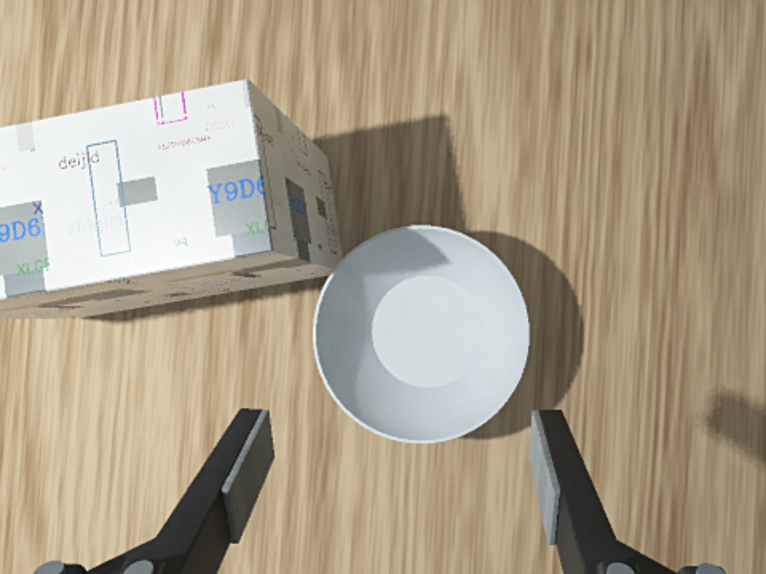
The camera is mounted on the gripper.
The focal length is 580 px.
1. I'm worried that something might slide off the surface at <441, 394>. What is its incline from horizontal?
about 54 degrees
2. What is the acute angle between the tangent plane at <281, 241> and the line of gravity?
about 0 degrees
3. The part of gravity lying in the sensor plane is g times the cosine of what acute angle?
about 80 degrees
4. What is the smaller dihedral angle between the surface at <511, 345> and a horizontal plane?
about 63 degrees
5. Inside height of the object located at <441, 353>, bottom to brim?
about 43 mm
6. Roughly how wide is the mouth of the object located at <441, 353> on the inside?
about 116 mm
